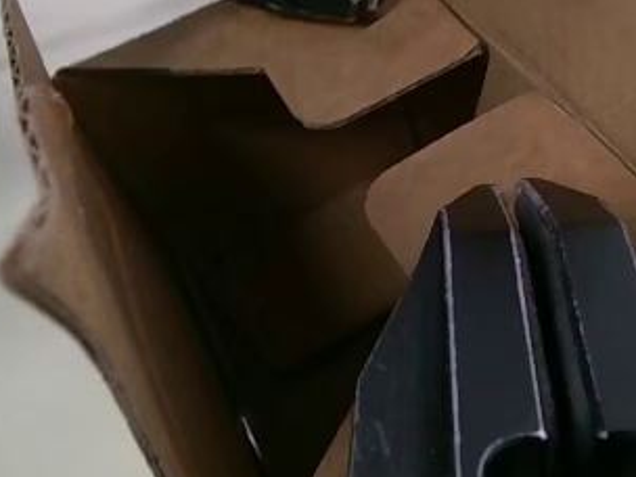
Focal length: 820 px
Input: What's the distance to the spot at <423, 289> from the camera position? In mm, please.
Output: Approximately 73 millimetres.
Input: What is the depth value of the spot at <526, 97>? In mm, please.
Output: Approximately 121 millimetres.
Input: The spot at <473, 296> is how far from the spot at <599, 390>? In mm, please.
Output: Approximately 14 millimetres.
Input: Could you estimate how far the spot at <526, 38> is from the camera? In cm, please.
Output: Approximately 12.0 centimetres.
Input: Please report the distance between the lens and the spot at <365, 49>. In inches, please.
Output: Approximately 5.5 inches.
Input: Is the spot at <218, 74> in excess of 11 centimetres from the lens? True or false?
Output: True.
